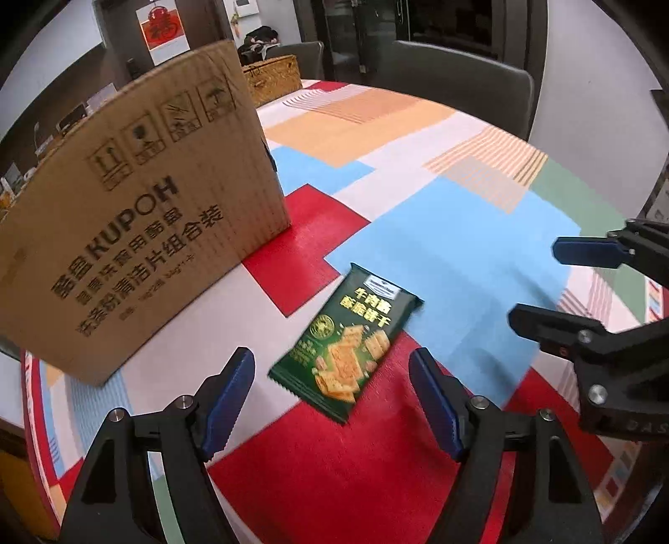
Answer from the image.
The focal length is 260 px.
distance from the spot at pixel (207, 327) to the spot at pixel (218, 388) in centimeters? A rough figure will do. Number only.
9
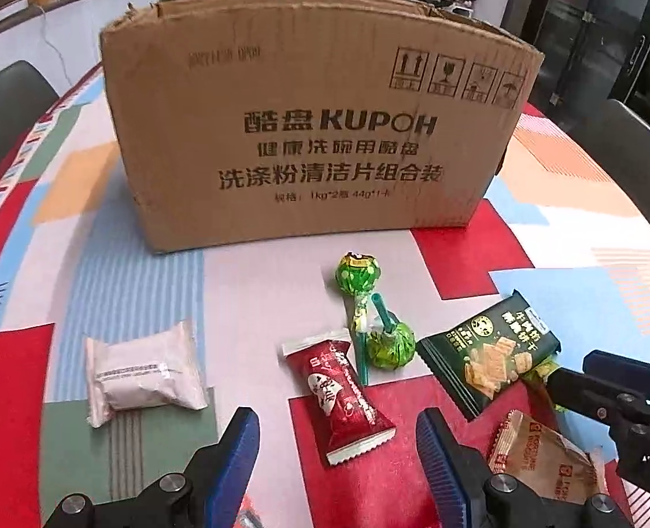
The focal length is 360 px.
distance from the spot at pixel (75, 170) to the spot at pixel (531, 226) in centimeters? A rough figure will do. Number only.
44
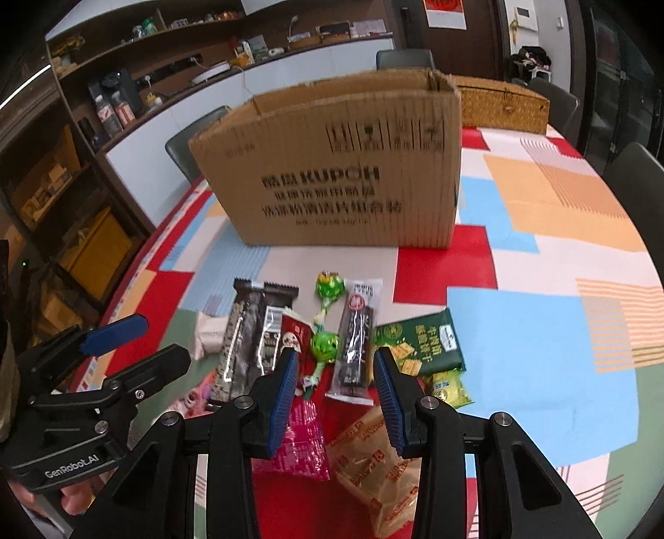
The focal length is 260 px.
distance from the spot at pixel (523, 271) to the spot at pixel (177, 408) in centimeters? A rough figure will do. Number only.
35
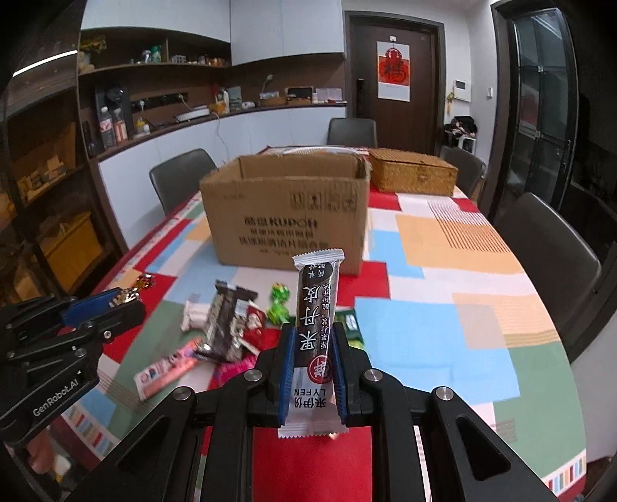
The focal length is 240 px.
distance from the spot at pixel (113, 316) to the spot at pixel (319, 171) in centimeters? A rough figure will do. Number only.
37
